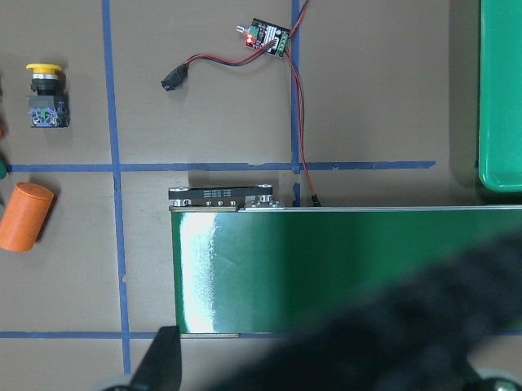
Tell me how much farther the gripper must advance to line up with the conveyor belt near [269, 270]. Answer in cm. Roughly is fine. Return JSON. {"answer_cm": 28}
